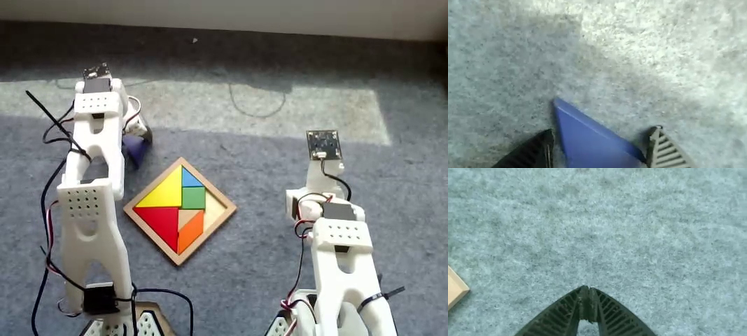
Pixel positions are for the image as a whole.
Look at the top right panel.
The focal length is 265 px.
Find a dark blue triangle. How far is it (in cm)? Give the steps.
Position in the image: (596, 160)
Endpoints: (565, 161), (634, 144)
Apparent size = √((634 − 565)² + (161 − 144)²) = 71 px
Physical size ≈ 3.1 cm
Distance from the camera = focal length × physical size / apparent size = 265 × 3.1 / 71 = 11.6 cm
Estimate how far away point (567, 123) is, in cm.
11.0
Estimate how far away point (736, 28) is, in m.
0.099
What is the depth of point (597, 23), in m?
0.099
